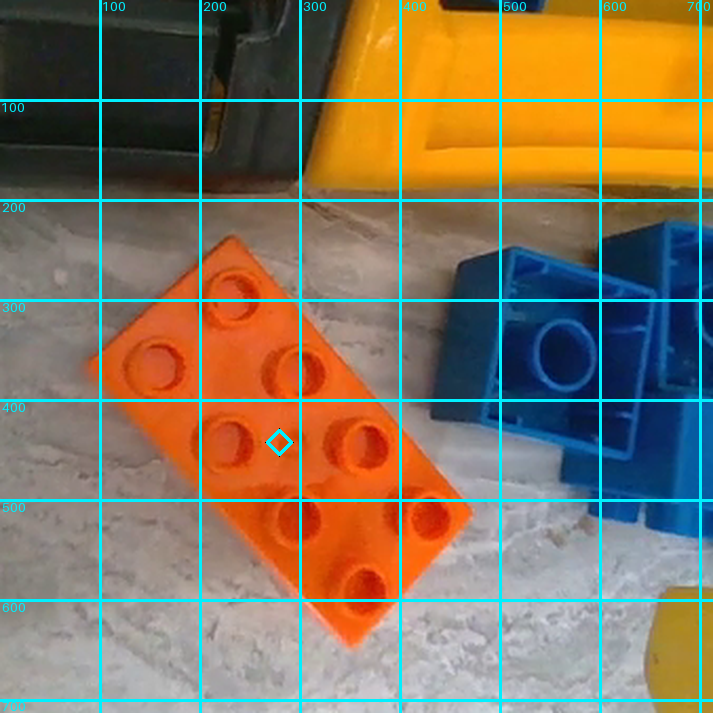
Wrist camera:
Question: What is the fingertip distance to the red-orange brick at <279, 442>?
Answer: 4.2 centimeters

